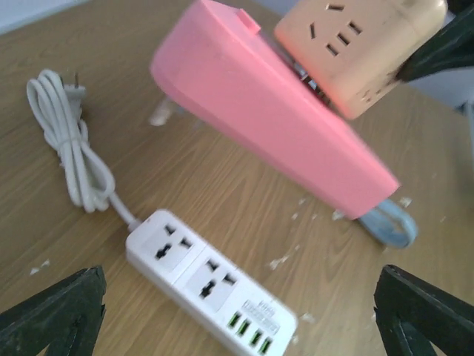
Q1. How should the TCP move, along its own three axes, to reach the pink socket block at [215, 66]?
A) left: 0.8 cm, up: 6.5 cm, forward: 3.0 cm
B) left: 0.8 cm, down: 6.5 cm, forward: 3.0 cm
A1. A) left: 0.8 cm, up: 6.5 cm, forward: 3.0 cm

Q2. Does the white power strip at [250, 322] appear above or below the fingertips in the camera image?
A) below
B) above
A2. A) below

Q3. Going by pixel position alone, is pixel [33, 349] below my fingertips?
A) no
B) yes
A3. B) yes

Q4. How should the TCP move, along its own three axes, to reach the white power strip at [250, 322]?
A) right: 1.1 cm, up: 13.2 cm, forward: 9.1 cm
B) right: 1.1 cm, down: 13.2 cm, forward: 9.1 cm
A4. B) right: 1.1 cm, down: 13.2 cm, forward: 9.1 cm

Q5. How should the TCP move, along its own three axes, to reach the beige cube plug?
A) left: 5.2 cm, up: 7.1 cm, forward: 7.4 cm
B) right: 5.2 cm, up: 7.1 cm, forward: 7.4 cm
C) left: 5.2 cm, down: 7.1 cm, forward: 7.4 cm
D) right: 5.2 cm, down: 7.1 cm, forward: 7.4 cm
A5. B) right: 5.2 cm, up: 7.1 cm, forward: 7.4 cm

